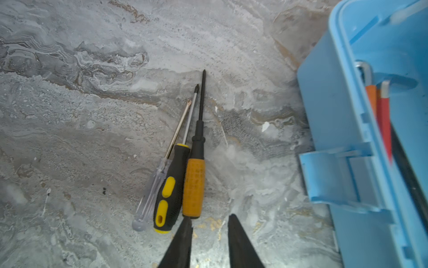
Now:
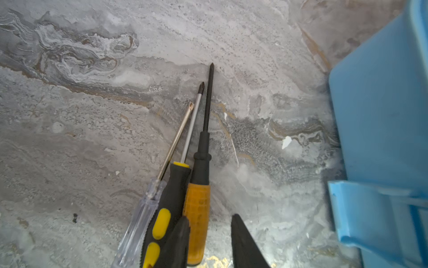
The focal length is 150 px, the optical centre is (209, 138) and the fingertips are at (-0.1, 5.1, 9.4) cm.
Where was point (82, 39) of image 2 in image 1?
[107, 59]
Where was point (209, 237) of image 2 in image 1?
[205, 203]
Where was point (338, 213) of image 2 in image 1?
[307, 178]
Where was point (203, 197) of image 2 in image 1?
[199, 168]
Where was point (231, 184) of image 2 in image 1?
[222, 161]
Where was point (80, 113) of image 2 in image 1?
[107, 113]
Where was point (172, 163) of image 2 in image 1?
[175, 145]
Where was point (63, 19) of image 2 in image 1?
[94, 46]
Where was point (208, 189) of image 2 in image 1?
[203, 162]
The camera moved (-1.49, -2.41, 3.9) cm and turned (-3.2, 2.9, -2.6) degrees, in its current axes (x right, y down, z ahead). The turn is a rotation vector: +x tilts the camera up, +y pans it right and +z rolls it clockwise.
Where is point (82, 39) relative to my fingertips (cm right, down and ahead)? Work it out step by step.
Match in image 1: (107, 59)
Lens distortion: small
Corrected for the turn = (107, 59) rotated by (3.2, -2.9, 2.6) degrees = (96, 40)
Shift in x = 96 - 82 = 14 px
Pixels from centre = 96 - 209 = -113 px
Depth = (focal length × move right - pixels from centre × move ahead) / shift = (150 × (-1.49) - (-113) × 3.9) / 14 = (-223.5 - (-440.7)) / 14 = 217.2 / 14 = 15.5 cm
Right of the camera ≈ -13.2 cm
Down from the camera ≈ -9.6 cm
Offset = (right, down, depth) - fingertips = (-13.2, -9.6, 15.5) - (-0.1, 5.1, 9.4) = (-13.1, -14.7, 6.1) cm
Between the fingers? no
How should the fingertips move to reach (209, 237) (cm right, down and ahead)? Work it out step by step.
Match in image 1: (205, 203)
Lens distortion: small
Corrected for the turn = (205, 203) rotated by (3.2, -2.9, 2.6) degrees = (195, 193)
Shift in y = 193 - 237 = -44 px
Pixels from centre = 193 - 138 = 55 px
Depth = (focal length × move down - pixels from centre × move ahead) / shift = (150 × (-2.41) - 55 × 3.9) / (-44) = (-361.5 - 214.5) / (-44) = -576 / (-44) = 13.1 cm
Right of the camera ≈ 0.0 cm
Down from the camera ≈ 8.1 cm
Offset = (right, down, depth) - fingertips = (0.0, 8.1, 13.1) - (-0.1, 5.1, 9.4) = (0.1, 3.0, 3.7) cm
Between the fingers? no
